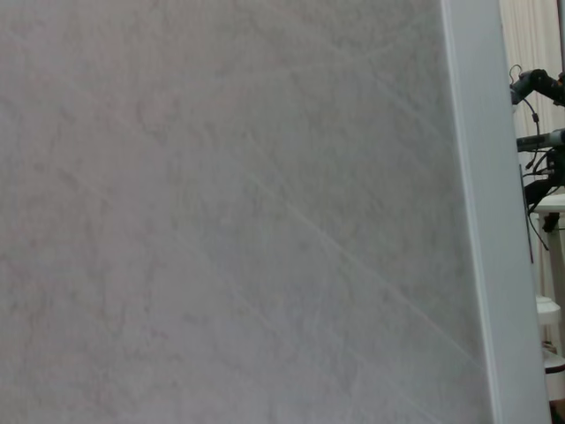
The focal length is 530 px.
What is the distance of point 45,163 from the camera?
1.650 ft

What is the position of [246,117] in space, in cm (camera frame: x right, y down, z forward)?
(-4.1, -9.5, 52.5)

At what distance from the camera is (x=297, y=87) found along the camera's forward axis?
531mm

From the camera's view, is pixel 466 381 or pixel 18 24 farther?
pixel 466 381

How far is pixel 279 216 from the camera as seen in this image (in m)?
0.534

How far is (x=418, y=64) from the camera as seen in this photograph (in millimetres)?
547

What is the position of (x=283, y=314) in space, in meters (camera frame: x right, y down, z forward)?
(-0.005, 0.101, 0.537)

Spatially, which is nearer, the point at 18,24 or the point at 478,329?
the point at 18,24

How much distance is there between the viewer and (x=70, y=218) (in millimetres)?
508

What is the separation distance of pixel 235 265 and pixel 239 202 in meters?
0.062

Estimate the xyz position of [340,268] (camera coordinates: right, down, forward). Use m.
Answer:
(0.053, 0.056, 0.543)

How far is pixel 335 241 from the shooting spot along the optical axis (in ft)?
1.778

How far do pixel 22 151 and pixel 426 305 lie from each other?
0.423m

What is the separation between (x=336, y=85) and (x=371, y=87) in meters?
0.035

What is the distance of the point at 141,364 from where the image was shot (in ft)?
1.710

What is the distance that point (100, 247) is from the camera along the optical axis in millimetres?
512

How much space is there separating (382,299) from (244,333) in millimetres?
146

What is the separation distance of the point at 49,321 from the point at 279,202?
245mm

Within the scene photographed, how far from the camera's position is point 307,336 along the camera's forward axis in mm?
541

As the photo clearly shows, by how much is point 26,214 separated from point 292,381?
0.302 meters
